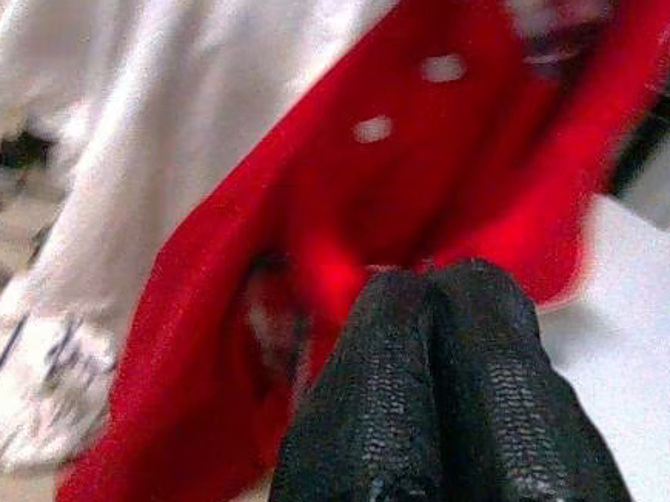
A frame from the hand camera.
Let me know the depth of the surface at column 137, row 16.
55.2 centimetres
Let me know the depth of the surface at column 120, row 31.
55.4 centimetres
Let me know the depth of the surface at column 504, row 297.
8.0 centimetres
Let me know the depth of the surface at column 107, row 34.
55.3 centimetres
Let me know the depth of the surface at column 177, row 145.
64.6 centimetres
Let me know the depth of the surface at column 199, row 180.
68.5 centimetres
